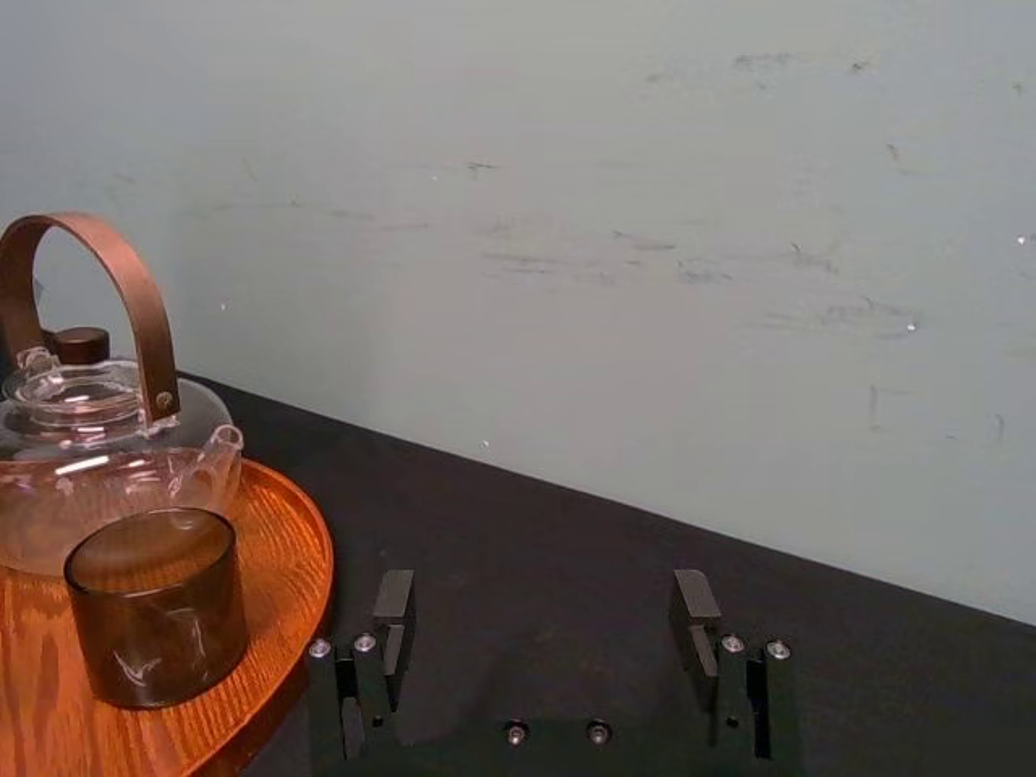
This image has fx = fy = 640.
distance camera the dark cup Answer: Approximately 24.6 cm
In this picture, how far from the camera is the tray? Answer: Approximately 25.2 cm
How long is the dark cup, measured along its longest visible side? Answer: Approximately 8.7 cm
